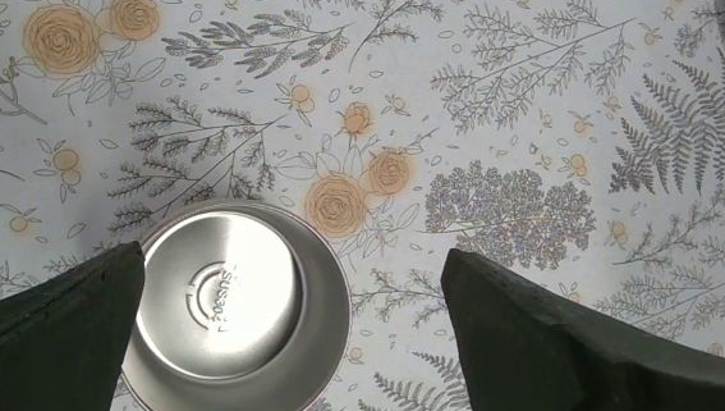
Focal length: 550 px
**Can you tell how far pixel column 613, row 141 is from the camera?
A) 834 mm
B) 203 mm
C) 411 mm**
C

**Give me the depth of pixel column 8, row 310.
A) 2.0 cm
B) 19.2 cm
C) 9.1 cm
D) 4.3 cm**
C

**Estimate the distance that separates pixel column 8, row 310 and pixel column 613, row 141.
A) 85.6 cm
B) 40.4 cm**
B

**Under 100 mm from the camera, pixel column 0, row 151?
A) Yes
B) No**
B

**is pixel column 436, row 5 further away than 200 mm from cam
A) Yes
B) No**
A

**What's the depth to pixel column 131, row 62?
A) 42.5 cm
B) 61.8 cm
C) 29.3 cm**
C

